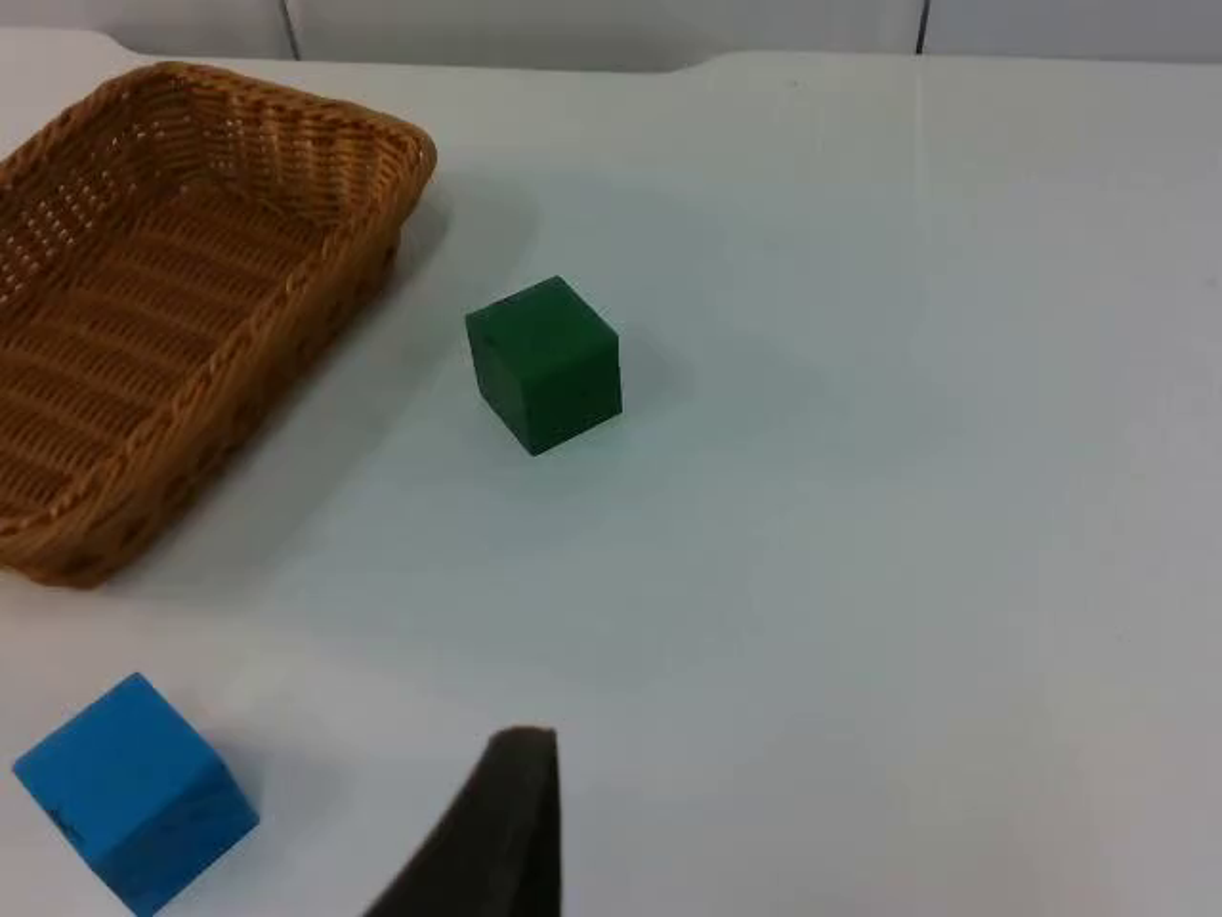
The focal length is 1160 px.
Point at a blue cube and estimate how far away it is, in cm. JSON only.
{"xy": [128, 782], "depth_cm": 37.2}
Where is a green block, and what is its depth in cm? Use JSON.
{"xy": [545, 354], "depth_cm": 48.8}
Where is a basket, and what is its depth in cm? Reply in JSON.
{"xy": [201, 220], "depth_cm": 61.8}
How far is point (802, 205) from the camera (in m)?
0.62
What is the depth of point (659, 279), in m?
0.59
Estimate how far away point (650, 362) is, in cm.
55.3
